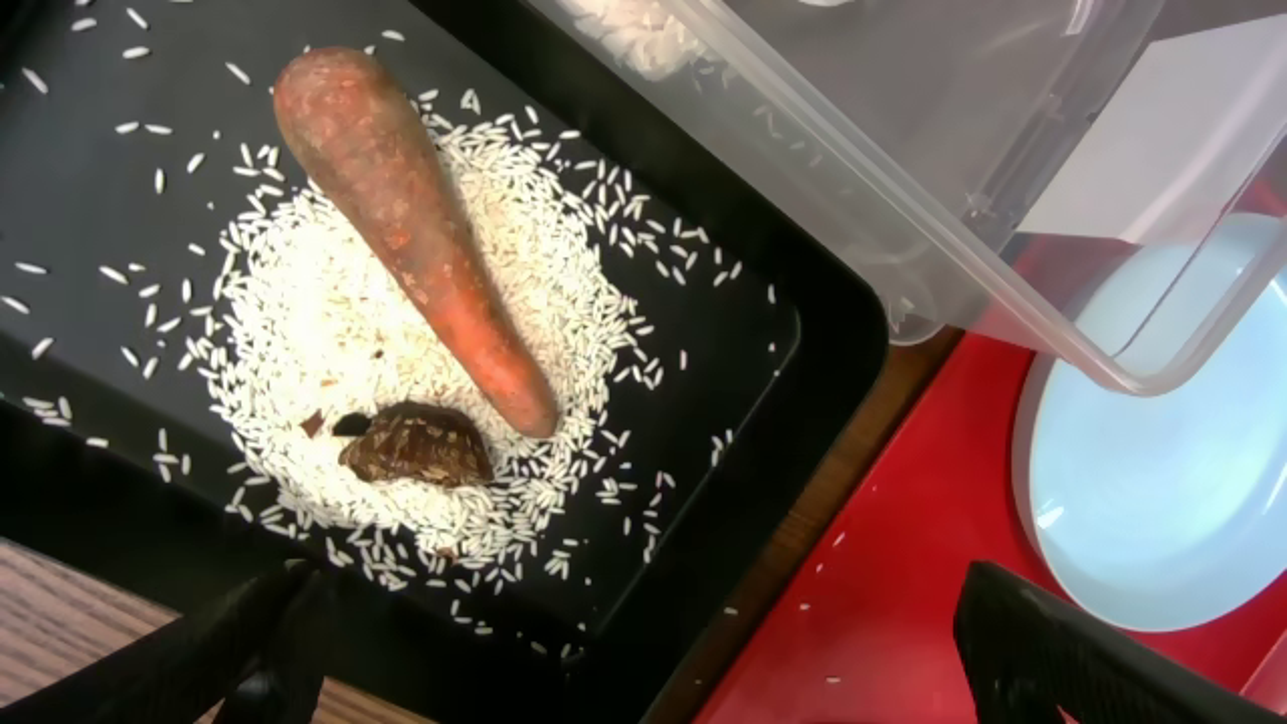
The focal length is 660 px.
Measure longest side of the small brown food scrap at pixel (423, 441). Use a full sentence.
Lengthwise, the small brown food scrap at pixel (423, 441) comes in at around 38 mm.
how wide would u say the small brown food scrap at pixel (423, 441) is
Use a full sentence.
The estimated width of the small brown food scrap at pixel (423, 441) is 23 mm.
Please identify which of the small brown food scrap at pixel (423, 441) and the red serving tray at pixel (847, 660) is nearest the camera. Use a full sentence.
For the small brown food scrap at pixel (423, 441) versus the red serving tray at pixel (847, 660), closer to the camera is the small brown food scrap.
